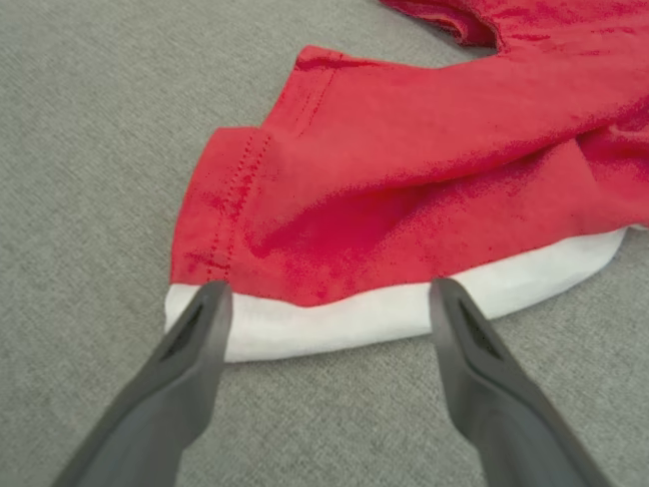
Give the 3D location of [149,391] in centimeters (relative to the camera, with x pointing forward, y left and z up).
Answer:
(7.7, 2.8, -2.3)

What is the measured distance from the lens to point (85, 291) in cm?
16.0

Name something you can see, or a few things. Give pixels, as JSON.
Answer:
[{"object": "white hem band", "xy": [372, 320]}]

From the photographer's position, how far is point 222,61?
24.0cm

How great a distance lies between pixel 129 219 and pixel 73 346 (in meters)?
0.049

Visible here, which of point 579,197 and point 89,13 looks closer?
point 579,197

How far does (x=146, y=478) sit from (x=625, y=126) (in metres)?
0.213

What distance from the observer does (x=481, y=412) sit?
0.081m

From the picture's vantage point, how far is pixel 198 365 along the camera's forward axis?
0.084 m

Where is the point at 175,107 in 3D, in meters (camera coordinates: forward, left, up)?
(0.215, 0.065, 0.059)

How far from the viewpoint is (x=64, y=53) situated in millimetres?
234

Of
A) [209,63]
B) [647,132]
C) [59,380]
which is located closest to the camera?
[59,380]

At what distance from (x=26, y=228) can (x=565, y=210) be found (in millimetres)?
187

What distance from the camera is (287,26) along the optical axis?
0.270 metres

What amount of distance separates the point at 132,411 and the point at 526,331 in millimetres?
129

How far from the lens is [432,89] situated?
7.89 inches

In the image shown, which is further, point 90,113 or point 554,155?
point 90,113

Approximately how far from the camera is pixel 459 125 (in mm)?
182
